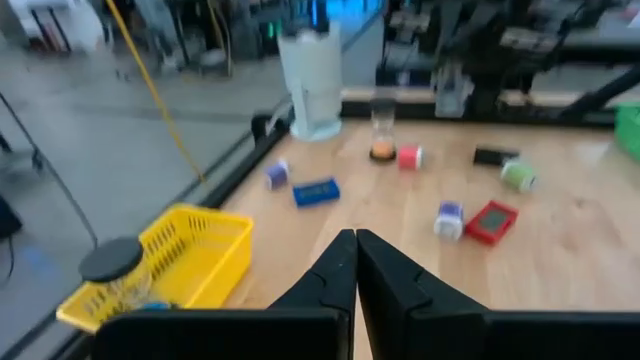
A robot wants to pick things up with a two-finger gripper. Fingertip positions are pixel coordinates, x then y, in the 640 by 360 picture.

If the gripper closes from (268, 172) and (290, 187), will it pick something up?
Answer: Yes

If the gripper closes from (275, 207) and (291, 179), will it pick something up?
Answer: No

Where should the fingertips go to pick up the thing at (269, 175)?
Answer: [[260, 183], [295, 176]]

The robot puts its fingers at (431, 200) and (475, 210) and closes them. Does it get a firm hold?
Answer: No

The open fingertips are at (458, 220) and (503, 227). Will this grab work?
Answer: No

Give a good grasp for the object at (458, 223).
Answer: [[427, 221], [470, 230]]

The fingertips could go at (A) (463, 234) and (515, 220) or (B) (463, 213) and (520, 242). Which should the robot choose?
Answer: B

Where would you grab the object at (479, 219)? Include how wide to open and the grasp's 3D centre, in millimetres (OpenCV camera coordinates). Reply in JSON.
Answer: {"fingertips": [[469, 215], [516, 236]], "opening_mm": 56, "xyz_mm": [200, 50, 381]}

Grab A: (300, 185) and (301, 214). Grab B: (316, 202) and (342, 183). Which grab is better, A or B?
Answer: A

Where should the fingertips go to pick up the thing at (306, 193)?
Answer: [[319, 179], [338, 207]]

